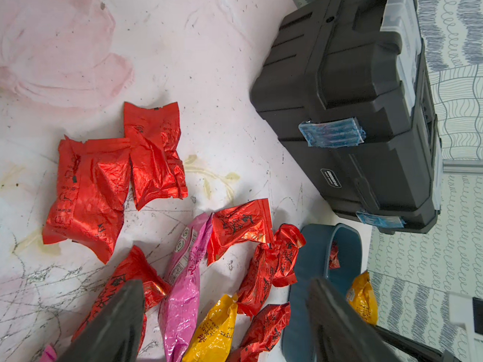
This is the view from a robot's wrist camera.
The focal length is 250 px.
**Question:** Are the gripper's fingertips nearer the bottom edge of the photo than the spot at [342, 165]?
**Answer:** Yep.

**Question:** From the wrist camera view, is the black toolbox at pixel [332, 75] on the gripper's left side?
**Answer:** nope

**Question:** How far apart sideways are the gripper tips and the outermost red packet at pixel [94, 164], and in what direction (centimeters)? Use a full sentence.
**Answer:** In the left-right direction, the outermost red packet at pixel [94, 164] is displaced from the claw by 10.4 cm to the left.

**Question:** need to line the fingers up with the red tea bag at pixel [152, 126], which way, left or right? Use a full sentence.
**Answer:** To grasp the red tea bag at pixel [152, 126], the jaws have to slide left.

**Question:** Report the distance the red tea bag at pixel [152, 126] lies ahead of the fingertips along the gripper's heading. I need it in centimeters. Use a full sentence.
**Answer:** Along the gripper's pointing direction, the red tea bag at pixel [152, 126] lies ahead of the fingertips by 16.5 cm.

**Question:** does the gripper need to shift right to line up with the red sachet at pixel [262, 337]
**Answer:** yep

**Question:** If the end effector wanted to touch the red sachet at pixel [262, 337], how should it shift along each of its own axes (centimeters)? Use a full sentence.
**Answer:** In the gripper's own frame, the offset from the fingertips to the red sachet at pixel [262, 337] is 4.9 cm to the right, 27.9 cm down and 13.7 cm forward.

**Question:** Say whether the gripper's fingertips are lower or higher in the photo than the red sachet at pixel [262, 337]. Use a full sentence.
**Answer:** In the photo, the gripper's fingertips appear higher than the red sachet at pixel [262, 337].

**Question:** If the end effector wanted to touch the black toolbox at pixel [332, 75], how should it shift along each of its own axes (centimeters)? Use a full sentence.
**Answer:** The hand-frame displacement from the fingertips to the black toolbox at pixel [332, 75] is 11.8 cm to the right, 3.1 cm up and 22.3 cm forward.

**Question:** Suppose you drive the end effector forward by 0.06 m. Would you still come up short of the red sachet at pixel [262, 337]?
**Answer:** yep

